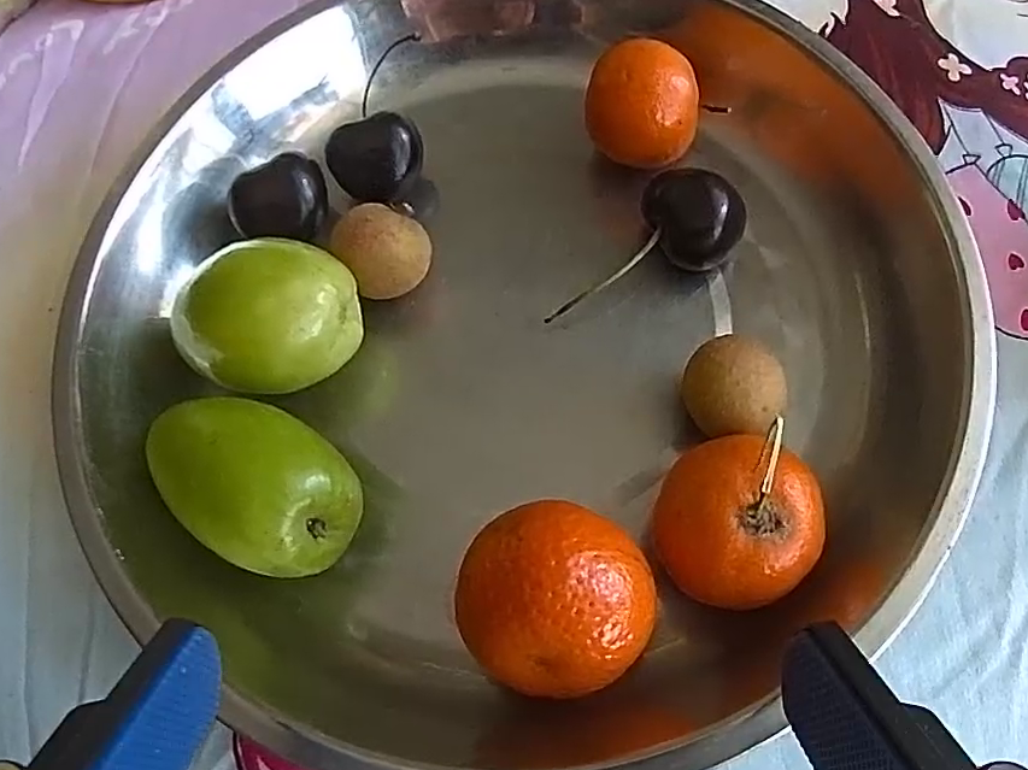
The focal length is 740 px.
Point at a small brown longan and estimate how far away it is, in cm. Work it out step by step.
Pixel: (732, 378)
Edges: (681, 386), (785, 383)
Apparent size = √((785 - 681)² + (386 - 383)²) = 104 px
Physical size ≈ 2.4 cm
Distance from the camera = focal length × physical size / apparent size = 740 × 2.4 / 104 = 17.1 cm
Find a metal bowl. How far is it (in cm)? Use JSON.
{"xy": [464, 411], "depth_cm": 18.4}
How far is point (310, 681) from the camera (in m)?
0.148
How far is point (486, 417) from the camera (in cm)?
18.2
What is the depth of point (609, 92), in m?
0.182
